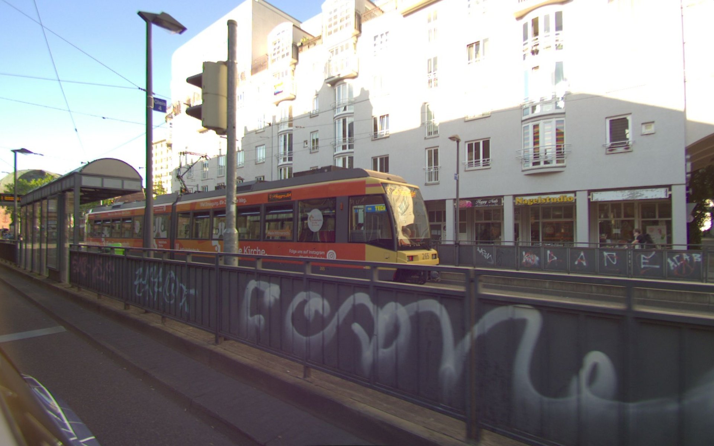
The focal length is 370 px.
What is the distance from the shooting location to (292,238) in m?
12.1

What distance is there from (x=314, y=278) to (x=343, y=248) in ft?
4.49

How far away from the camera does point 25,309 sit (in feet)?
25.1

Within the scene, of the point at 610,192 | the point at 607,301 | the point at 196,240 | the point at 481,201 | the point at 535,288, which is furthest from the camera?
the point at 481,201

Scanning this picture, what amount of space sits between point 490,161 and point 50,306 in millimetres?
18960

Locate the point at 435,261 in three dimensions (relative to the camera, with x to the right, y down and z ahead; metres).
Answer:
(2.37, 1.10, 10.47)

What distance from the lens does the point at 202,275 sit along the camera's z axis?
47.0 ft

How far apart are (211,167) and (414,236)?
3289cm

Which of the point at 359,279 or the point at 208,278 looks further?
the point at 208,278

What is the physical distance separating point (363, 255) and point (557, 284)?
482 cm

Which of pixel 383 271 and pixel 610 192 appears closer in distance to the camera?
pixel 383 271

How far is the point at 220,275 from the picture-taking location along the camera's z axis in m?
14.1

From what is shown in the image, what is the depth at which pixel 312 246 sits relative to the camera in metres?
10.8

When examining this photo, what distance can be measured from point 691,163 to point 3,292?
24.1 m

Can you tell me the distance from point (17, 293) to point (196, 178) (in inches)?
1309

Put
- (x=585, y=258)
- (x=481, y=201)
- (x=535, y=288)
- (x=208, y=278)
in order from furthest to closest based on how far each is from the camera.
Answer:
(x=481, y=201) > (x=208, y=278) > (x=585, y=258) > (x=535, y=288)

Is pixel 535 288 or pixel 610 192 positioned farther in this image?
pixel 610 192

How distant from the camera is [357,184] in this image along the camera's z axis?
9949 mm

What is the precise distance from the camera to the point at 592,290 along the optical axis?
854 cm

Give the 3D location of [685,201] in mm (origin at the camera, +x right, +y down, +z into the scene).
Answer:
(13341, -773, 14797)

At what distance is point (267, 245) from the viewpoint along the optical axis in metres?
12.3

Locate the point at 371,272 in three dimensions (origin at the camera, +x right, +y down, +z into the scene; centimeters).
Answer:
(52, 130, 965)

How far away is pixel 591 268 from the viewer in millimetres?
10262
